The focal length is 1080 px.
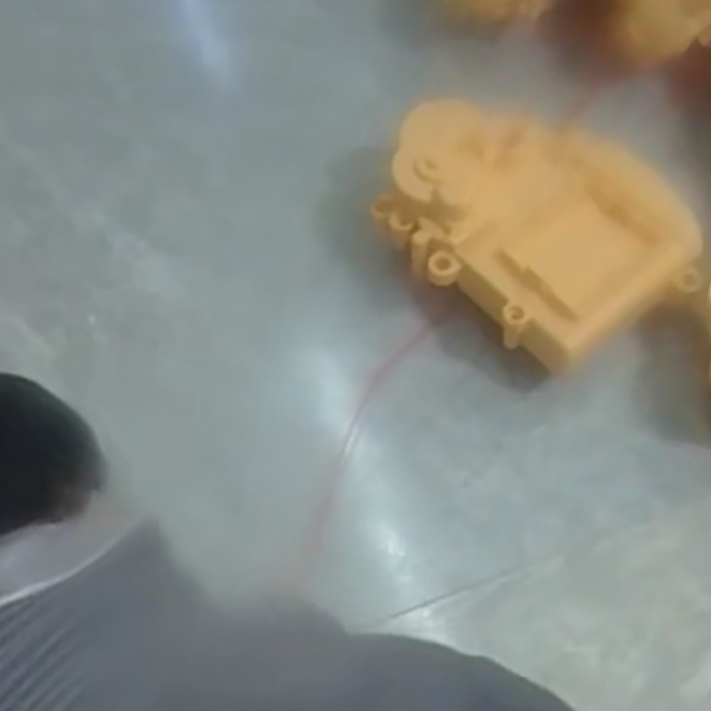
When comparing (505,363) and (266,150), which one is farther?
(266,150)

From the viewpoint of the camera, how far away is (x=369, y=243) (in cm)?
36.6

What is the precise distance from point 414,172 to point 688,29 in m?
0.117

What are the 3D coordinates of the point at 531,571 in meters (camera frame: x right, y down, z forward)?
(0.050, 0.061, 0.304)

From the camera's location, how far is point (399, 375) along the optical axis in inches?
13.43

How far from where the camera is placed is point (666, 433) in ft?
1.057

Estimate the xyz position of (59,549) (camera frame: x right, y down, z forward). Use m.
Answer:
(-0.059, 0.039, 0.227)

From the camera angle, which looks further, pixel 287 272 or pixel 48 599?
pixel 287 272

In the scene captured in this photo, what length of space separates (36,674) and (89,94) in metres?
0.267

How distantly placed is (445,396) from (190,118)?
0.509ft

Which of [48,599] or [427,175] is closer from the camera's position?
[48,599]

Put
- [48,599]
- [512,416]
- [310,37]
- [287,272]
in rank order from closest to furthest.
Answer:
[48,599]
[512,416]
[287,272]
[310,37]

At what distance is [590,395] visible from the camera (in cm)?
32.9

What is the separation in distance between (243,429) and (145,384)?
0.036m

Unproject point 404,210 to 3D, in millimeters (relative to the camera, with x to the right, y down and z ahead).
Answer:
(15, -45, 333)

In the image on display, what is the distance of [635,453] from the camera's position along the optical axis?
32.0 centimetres

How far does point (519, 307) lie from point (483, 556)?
7.2 centimetres

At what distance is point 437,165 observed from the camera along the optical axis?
33.4 centimetres

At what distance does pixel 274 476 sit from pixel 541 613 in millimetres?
90

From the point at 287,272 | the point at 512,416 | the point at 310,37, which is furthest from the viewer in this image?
the point at 310,37

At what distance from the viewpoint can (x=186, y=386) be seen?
34.9 centimetres

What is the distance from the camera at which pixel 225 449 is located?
33.9cm

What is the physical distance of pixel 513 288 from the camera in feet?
1.041
